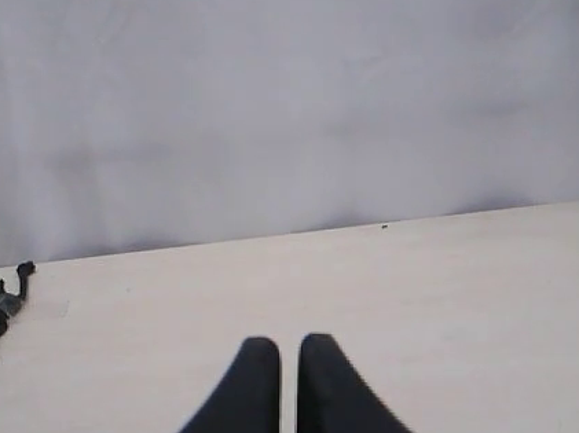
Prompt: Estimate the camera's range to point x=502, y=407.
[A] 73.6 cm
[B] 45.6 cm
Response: [B]

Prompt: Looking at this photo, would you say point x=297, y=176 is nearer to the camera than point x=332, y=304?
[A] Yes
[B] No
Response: [B]

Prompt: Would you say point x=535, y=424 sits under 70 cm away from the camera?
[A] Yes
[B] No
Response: [A]

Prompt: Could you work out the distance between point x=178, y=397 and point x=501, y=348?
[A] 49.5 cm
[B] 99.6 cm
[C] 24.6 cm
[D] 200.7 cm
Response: [C]

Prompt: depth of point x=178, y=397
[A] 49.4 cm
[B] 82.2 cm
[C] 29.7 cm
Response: [A]

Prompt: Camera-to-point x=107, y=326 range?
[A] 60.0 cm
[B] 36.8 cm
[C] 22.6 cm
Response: [A]

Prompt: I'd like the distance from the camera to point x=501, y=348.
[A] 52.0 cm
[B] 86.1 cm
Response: [A]

